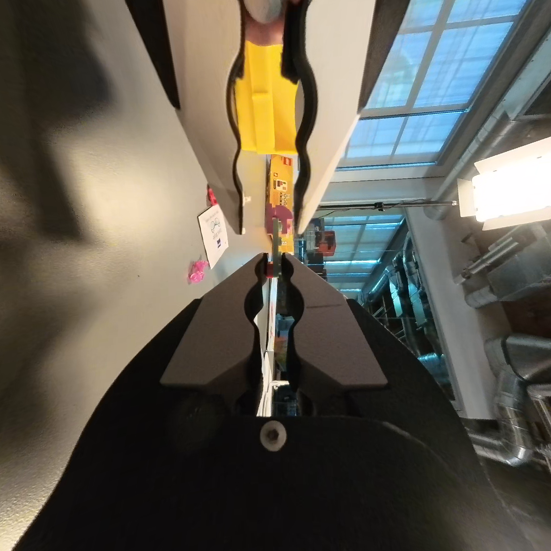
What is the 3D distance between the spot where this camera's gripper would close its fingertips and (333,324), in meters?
0.080

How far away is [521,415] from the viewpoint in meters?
2.110

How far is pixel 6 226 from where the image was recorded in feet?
0.224

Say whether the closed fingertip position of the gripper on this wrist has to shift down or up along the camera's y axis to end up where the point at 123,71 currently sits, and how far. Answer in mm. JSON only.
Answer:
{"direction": "up", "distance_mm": 87}

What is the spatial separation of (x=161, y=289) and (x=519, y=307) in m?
3.794

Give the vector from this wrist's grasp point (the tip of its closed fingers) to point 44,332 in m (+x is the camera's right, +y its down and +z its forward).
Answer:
(-0.078, 0.033, -0.075)

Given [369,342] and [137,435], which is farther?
[369,342]

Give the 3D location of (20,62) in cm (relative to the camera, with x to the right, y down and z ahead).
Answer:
(-8.0, -6.6, 7.2)

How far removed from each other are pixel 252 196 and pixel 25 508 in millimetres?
412

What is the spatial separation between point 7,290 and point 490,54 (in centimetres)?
392.8

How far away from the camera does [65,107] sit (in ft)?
0.281

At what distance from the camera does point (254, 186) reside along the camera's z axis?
1.440 ft

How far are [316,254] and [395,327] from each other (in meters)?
2.327

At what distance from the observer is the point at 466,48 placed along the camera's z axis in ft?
7.593

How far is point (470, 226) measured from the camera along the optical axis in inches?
126.87

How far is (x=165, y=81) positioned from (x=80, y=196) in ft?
0.180

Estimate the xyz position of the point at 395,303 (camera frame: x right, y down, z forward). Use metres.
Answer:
(2.462, 0.582, 4.762)

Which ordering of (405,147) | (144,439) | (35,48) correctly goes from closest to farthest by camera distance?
1. (144,439)
2. (35,48)
3. (405,147)

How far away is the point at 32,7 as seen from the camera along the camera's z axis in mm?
75

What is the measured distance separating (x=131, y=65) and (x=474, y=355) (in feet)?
11.469

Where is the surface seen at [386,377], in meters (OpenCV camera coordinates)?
(0.032, 0.029, 0.066)

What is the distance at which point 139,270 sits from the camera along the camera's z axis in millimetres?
124

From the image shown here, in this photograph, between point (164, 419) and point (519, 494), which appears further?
point (519, 494)

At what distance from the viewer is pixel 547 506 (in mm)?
2233

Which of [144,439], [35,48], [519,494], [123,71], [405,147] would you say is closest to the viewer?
[144,439]

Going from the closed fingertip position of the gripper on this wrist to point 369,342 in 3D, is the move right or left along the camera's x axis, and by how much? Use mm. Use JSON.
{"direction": "right", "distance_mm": 31}
